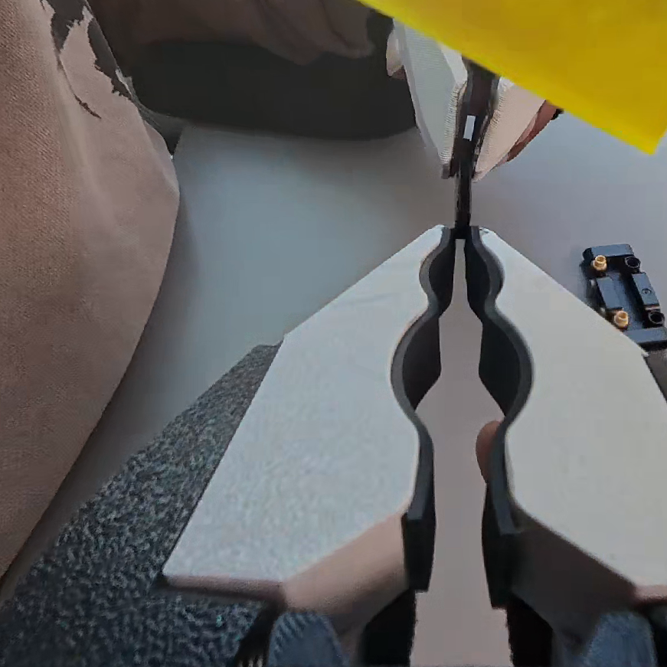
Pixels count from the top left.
The point at [182, 137] appears at a camera distance of 36.9 cm.
The point at [619, 31] has a depth from the camera of 11.9 cm.
In the real scene, the point at [619, 31] and the point at [140, 223] are separated by 21.2 cm, point to point.
The point at [351, 8] appears at a camera distance of 33.0 cm.
